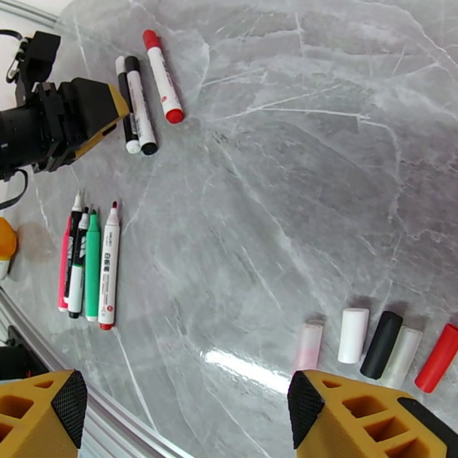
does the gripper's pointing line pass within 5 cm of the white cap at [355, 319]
no
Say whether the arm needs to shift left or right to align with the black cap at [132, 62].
left
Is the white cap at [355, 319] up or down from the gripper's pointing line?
down
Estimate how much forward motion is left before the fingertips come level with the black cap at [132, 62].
32.6 cm
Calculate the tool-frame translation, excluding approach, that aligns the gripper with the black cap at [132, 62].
6.5 cm left, 10.7 cm up
